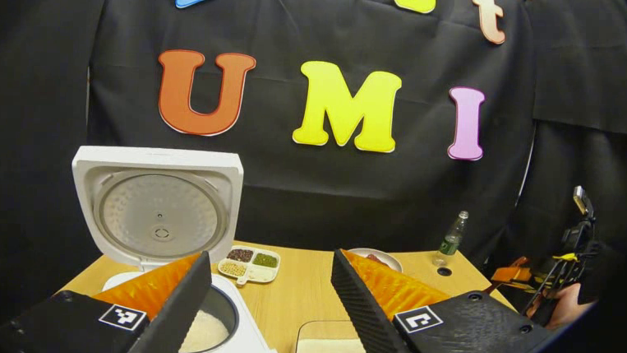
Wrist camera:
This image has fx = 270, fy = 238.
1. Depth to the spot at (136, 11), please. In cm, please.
56
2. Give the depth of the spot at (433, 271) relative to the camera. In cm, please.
68
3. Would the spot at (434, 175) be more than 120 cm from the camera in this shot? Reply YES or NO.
NO
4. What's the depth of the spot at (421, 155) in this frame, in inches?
32
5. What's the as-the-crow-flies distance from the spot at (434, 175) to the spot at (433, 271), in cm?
36
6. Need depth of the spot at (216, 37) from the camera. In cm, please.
67
